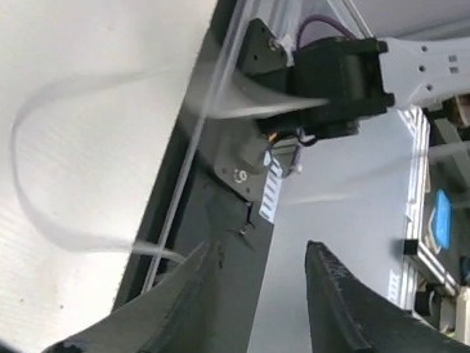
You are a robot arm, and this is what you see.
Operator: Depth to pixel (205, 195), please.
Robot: 468 mm.
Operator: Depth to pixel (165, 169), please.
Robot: 443 mm.
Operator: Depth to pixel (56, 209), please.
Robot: 352 mm.
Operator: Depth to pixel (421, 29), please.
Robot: 782 mm.
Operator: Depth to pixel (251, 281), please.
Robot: 506 mm.
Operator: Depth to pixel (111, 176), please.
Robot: 392 mm.
